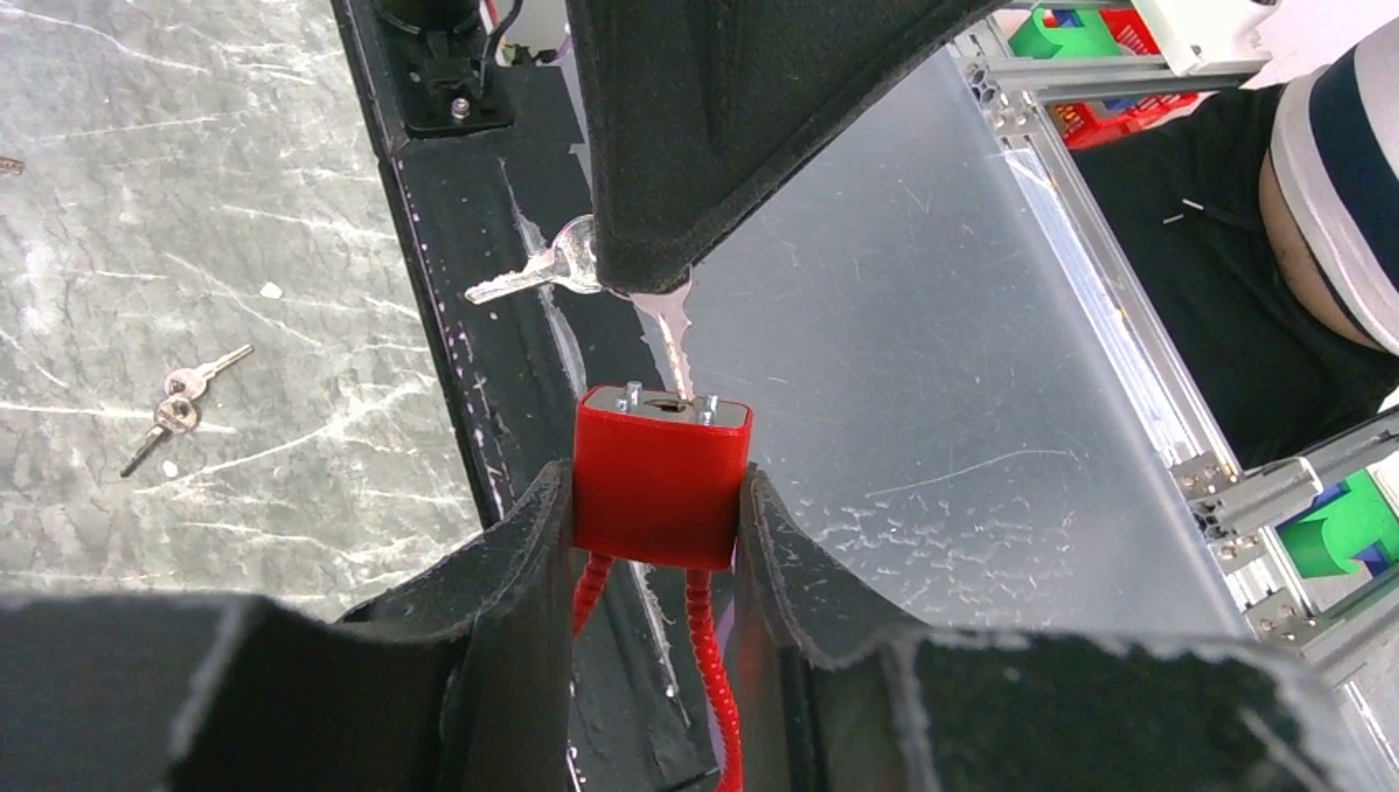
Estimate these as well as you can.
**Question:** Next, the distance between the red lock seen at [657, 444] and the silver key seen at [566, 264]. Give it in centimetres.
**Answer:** It comes to 4.2 cm.

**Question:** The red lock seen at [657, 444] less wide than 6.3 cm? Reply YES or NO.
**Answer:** YES

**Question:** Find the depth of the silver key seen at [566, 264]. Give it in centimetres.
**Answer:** Its depth is about 14.3 cm.

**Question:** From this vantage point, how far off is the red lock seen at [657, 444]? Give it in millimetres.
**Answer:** It's roughly 131 mm from the lens.

